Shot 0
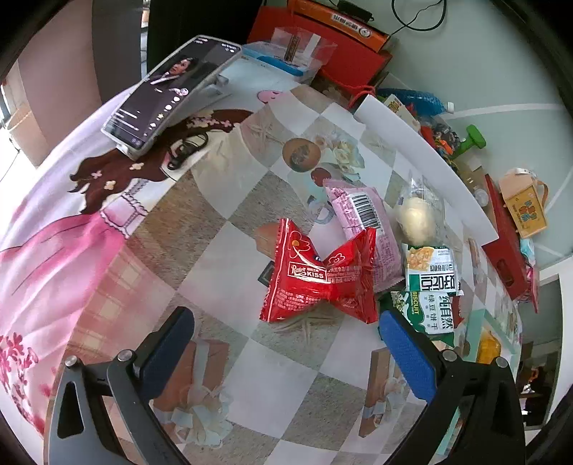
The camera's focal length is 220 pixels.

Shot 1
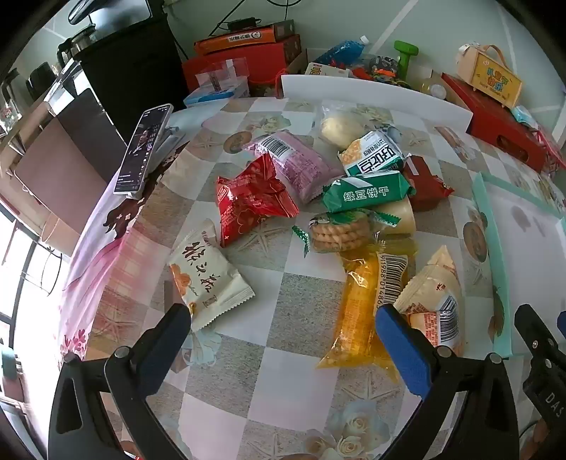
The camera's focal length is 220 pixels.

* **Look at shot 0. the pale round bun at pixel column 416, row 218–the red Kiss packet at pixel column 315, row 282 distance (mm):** 140
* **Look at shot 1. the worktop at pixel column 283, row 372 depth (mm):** 151
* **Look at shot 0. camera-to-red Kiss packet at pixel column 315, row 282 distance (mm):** 127
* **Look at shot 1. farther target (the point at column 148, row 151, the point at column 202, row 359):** point at column 148, row 151
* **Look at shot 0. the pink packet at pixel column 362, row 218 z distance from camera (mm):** 172
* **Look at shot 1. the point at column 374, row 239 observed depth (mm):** 158
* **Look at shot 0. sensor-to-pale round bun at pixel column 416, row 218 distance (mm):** 192
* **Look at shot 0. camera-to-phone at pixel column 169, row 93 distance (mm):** 154
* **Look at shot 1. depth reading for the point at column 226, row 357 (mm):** 162
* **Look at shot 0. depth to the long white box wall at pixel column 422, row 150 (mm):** 300
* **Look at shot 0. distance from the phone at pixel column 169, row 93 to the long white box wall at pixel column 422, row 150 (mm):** 381
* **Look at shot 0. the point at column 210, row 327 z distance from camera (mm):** 140
